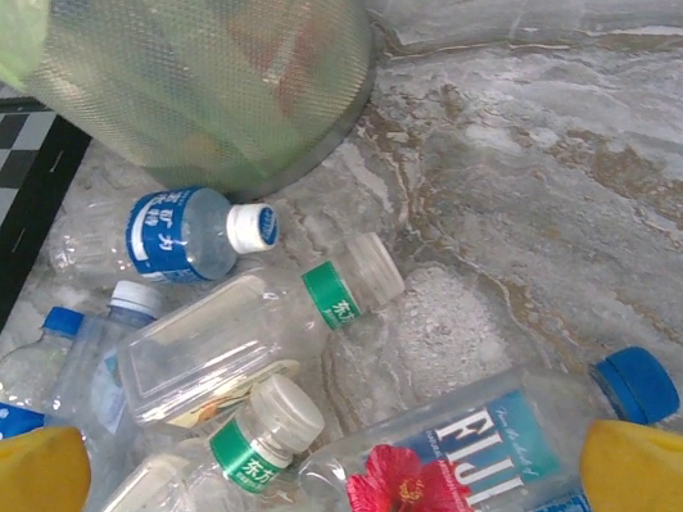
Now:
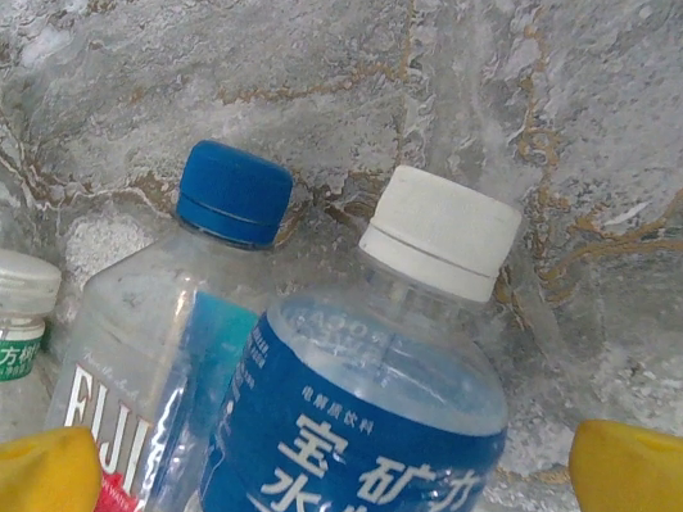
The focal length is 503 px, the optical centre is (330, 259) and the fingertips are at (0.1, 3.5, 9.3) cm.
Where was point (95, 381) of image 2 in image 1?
[493, 429]
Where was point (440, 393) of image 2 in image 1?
out of view
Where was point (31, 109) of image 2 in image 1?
[449, 165]
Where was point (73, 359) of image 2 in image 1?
[482, 404]
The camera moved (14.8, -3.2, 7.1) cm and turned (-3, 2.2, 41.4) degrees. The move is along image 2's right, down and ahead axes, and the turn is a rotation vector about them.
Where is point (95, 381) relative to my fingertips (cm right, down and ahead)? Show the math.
Match in image 1: (493, 429)
Lens distortion: small
Corrected for the turn = (493, 429) rotated by (3, -2.2, -41.4) degrees = (533, 261)
Shift in x = 533 - 95 = 438 px
Pixels from centre = 533 - 330 = 203 px
Depth = (focal length * move right - pixels from centre * move ahead) / shift = (503 * 14.8 - 203 * 7.1) / 438 = (7444.4 - 1441.3) / 438 = 6003.1 / 438 = 13.7 cm
Right of the camera = (x - centre x) * depth / focal length = (95 - 330) * 13.7 / 503 = -6.4 cm
Down from the camera = (y - centre y) * depth / focal length = (381 - 259) * 13.7 / 503 = 3.3 cm
From the fingertips = (right, down, depth) - fingertips = (-6.4, 3.3, 13.7) - (0.1, 3.5, 9.3) = (-6.5, -0.2, 4.4) cm
If I closed now, would that point be between the fingertips? no
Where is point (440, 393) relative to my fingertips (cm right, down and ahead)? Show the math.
Match in image 1: out of view, so can't triangulate
Depth by eye ~ 9.3 cm
Right of the camera = (x - centre x) * depth / focal length = (440 - 330) * 9.3 / 503 = 2.0 cm
Down from the camera = (y - centre y) * depth / focal length = (393 - 259) * 9.3 / 503 = 2.5 cm
From the fingertips = (right, down, depth) - fingertips = (2.0, 2.5, 9.3) - (0.1, 3.5, 9.3) = (1.9, -1.0, 0.0) cm
If I closed now, would that point be between the fingertips? yes
